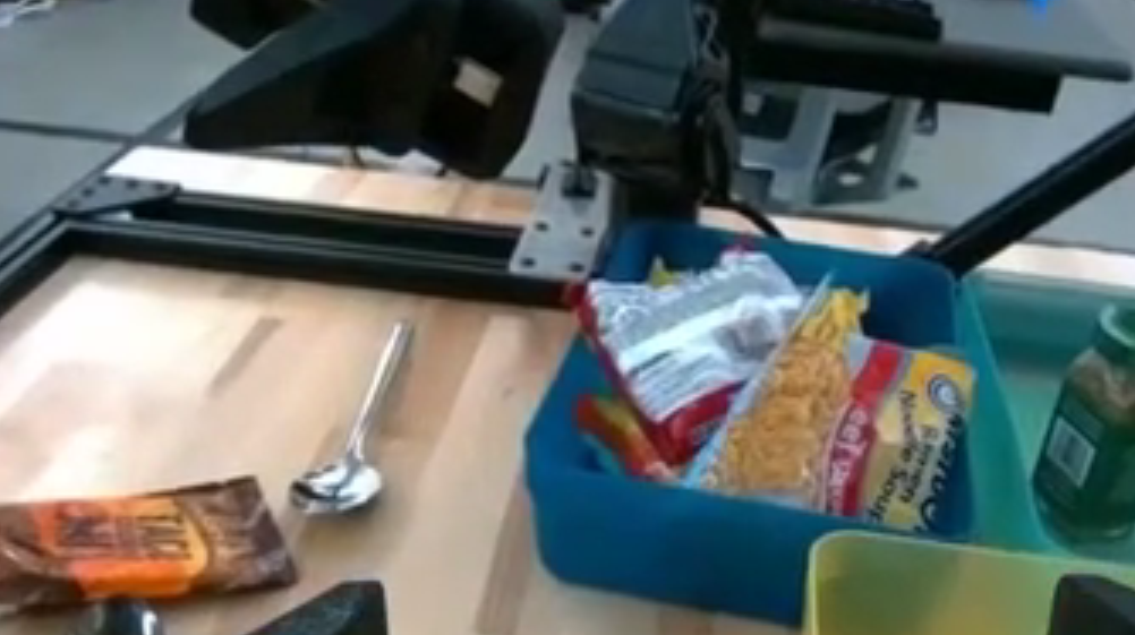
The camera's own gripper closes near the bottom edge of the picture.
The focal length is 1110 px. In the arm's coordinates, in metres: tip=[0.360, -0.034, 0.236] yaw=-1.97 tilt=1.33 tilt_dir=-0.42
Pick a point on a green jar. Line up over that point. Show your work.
Green jar: pixel (1112, 432)
Going straight down, the gripper lands: below the picture
Error right in the picture ≈ 0.223 m
Error up in the picture ≈ 0.330 m
Picture right, in the arm's axes = (cos(yaw), sin(yaw)) = (cos(-1.97), sin(-1.97)) = (-0.389, -0.921)
Picture up, in the arm's axes = (-sin(yaw), cos(yaw)) = (0.921, -0.389)
Move = error right * picture right + error up * picture up = 0.223 * (-0.389, -0.921) + 0.330 * (0.921, -0.389) = (0.217, -0.334) m
Goal = tip + move = (0.360, -0.034) + (0.217, -0.334) = (0.577, -0.368) m
Length of the move = sqrt(0.217^2 + (-0.334)^2) = 0.398 m
Lined up already (within 0.02 m)? 0.398 >= 0.02, so no
